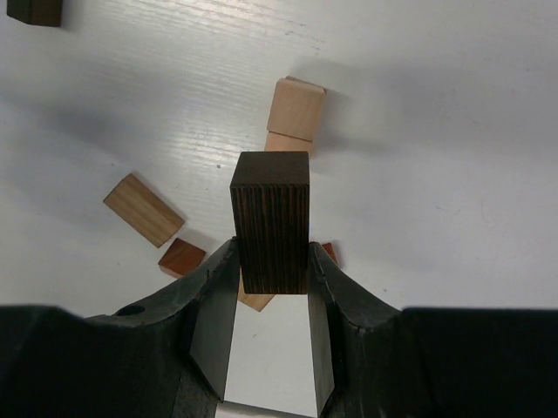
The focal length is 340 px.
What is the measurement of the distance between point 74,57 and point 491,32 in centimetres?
28.9

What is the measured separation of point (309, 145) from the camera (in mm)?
217

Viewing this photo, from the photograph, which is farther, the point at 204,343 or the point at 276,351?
the point at 276,351

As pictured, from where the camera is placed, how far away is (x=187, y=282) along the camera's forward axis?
9.7cm

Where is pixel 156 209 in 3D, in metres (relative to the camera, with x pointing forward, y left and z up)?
(0.277, 0.105, -0.002)

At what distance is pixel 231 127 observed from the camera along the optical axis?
25.9 cm

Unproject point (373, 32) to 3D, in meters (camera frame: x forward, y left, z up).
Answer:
(0.227, -0.059, 0.117)

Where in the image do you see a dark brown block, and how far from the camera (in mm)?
(271, 218), 135 mm

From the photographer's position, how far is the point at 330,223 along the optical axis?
28.8 centimetres

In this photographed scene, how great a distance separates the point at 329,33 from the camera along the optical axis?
9.00 inches

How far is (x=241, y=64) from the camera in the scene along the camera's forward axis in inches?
9.45

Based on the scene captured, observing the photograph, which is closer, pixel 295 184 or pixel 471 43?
pixel 295 184

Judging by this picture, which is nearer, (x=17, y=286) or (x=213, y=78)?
(x=213, y=78)

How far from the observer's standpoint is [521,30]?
0.221 meters

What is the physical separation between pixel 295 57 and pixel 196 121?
0.087 m

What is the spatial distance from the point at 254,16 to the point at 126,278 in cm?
25.5

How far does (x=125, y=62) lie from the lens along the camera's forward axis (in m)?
0.244

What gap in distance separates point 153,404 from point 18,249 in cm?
34.2
